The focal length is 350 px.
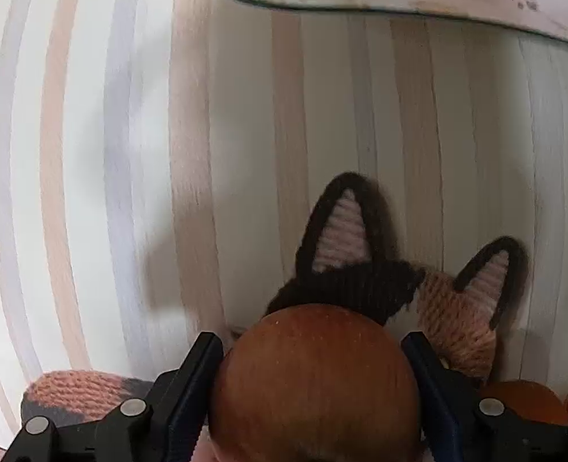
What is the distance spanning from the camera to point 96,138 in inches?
4.72

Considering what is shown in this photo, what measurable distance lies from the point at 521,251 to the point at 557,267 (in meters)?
0.02

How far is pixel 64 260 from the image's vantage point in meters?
0.13

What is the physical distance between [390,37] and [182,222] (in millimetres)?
101

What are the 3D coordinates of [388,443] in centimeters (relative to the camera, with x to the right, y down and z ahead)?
(2.4, 5.0, 6.9)

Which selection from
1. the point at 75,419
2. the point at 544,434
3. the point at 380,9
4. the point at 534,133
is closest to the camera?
the point at 544,434

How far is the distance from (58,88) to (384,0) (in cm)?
13.0

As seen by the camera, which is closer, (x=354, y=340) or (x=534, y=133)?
(x=354, y=340)

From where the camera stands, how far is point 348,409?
7.1 centimetres

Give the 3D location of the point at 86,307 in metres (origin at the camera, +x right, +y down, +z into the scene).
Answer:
(-0.083, 0.031, 0.127)

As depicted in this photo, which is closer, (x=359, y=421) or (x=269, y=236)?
(x=359, y=421)

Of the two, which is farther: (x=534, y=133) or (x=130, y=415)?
(x=534, y=133)

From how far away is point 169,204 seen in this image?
0.397ft

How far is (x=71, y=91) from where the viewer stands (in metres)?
0.12

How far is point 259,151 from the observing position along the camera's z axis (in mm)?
117

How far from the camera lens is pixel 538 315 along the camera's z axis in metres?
0.12

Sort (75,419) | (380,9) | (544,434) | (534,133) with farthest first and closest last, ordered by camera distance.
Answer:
(75,419) > (534,133) > (380,9) > (544,434)

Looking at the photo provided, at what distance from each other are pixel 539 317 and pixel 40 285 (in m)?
0.22

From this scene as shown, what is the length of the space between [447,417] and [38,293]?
162 millimetres

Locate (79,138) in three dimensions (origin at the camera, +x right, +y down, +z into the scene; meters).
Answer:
(-0.082, -0.037, 0.120)

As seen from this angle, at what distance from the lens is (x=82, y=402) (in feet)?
0.44

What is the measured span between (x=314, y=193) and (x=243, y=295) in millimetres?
44

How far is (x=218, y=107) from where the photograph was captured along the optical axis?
116 mm
